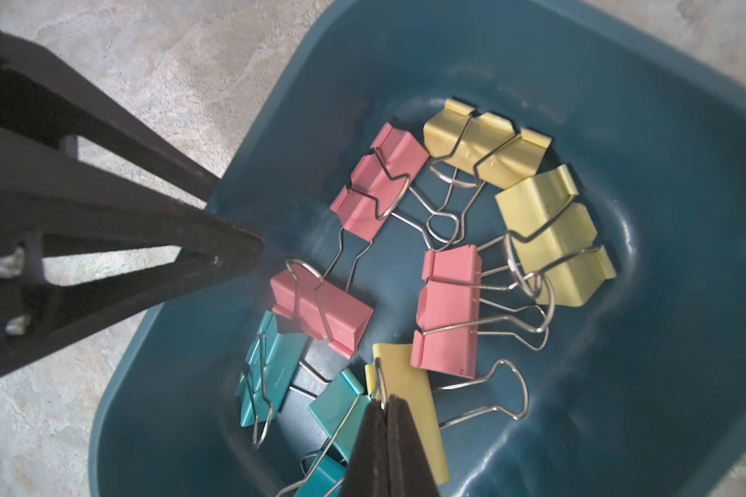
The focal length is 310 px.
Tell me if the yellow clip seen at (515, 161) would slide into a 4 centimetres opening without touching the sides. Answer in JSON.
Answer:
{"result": true}
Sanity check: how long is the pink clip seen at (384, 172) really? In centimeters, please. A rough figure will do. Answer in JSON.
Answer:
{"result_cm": 5}
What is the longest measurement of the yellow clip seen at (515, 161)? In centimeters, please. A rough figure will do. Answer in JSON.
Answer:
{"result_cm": 5}
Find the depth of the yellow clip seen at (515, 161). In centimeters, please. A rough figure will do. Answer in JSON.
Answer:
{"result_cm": 13}
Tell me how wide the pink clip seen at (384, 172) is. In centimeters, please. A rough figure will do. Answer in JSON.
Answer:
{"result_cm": 3}
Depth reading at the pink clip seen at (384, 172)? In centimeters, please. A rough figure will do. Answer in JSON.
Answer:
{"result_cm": 15}
